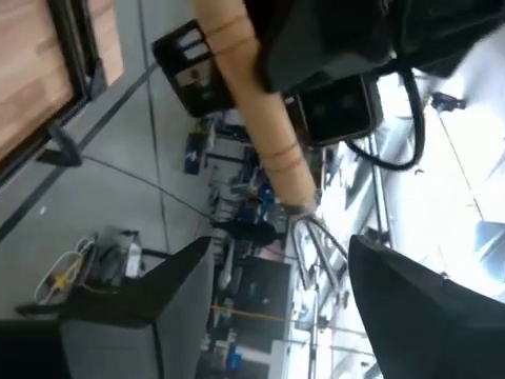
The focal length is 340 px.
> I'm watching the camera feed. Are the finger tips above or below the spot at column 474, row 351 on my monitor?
Above.
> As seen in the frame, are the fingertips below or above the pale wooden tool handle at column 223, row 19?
Below.
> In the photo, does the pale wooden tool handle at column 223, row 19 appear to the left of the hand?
Yes.
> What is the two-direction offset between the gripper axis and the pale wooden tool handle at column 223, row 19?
2.0 cm to the left, 7.0 cm up.
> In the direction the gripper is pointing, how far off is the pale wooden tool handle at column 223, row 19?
3.3 cm.
